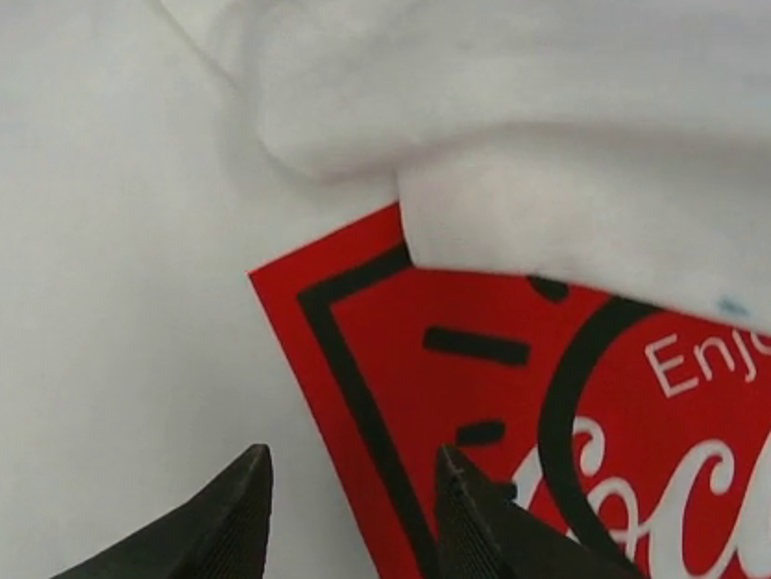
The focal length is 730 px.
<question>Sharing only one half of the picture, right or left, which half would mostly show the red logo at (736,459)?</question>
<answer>right</answer>
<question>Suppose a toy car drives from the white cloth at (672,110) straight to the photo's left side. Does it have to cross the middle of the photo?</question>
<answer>yes</answer>
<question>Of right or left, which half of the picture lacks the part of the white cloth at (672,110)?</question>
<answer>left</answer>
